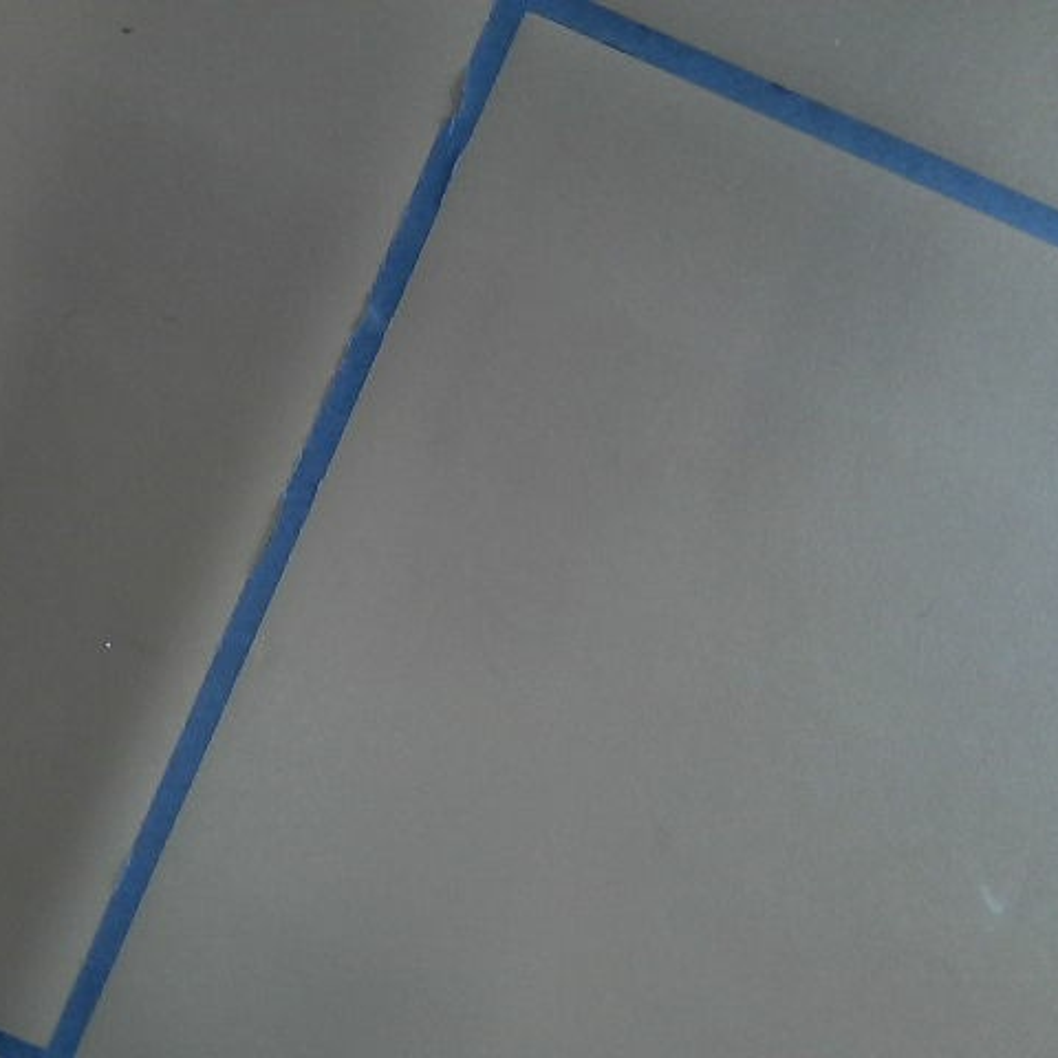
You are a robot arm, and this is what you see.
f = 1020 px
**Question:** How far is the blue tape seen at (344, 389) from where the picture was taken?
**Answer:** approximately 34 cm

